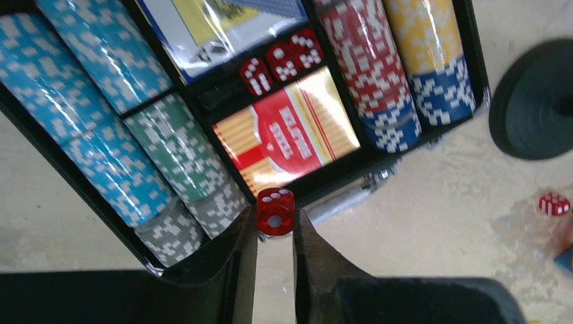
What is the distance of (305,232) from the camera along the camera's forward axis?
0.105 meters

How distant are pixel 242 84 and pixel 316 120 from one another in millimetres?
59

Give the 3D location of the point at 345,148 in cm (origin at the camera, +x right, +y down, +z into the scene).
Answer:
(4.2, -1.2, 22.3)

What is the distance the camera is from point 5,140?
211 millimetres

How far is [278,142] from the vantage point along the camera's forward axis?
0.699 ft

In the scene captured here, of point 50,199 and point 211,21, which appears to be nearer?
point 211,21

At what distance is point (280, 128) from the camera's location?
210 mm

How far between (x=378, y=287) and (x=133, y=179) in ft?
0.636

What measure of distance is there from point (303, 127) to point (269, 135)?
0.99 inches

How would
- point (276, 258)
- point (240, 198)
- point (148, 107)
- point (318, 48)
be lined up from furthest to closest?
point (276, 258)
point (240, 198)
point (318, 48)
point (148, 107)

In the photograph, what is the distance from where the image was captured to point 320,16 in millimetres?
183

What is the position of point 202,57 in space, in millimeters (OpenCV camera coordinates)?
(-57, -69, 186)

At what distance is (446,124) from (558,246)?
10.35 inches

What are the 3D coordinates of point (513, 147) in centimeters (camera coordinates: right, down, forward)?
(20.3, -1.6, 26.2)

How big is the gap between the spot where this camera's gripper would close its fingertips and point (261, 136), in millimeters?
77

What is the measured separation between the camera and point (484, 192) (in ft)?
0.961

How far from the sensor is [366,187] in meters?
0.260

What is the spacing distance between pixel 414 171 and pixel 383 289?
26.2cm

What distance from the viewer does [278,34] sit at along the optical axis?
0.618 feet

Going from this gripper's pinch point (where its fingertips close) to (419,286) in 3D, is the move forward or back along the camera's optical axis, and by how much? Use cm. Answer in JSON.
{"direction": "back", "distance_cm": 11.5}

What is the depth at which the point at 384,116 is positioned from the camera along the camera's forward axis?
0.656ft

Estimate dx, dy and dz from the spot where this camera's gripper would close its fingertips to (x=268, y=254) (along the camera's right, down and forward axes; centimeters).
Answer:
(-1.4, 6.3, 13.2)

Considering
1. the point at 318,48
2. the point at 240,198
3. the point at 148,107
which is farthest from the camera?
the point at 240,198

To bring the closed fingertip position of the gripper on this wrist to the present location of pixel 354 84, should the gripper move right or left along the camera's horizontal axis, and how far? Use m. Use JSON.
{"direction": "right", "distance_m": 0.051}

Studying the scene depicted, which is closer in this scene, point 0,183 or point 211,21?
point 211,21

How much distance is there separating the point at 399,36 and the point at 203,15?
12.8 cm

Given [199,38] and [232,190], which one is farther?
[232,190]
